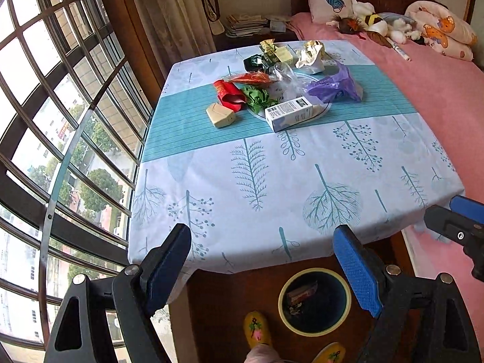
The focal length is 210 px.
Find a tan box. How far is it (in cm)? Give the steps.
Position in the image: (221, 115)
Endpoints: (211, 121), (228, 108)
Size in pixels = sqrt((228 - 211)**2 + (121 - 108)**2) = 21 px
Real size ~ 4.6 cm
Distance from the camera = focal length * real size / size in pixels = 210 * 4.6 / 21 = 46.0 cm
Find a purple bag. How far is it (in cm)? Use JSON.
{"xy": [335, 84], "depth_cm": 41.0}
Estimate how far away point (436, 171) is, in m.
0.33
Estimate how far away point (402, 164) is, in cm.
34.5
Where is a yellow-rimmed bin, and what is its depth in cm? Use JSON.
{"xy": [315, 302], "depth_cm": 77.3}
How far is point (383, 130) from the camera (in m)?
0.40
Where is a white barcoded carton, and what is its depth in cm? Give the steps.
Position in the image: (288, 113)
Endpoints: (285, 101), (294, 124)
Size in pixels = sqrt((294 - 285)**2 + (124 - 101)**2) = 25 px
Real size ~ 5.0 cm
Distance from the camera = focal length * real size / size in pixels = 210 * 5.0 / 25 = 42.0 cm
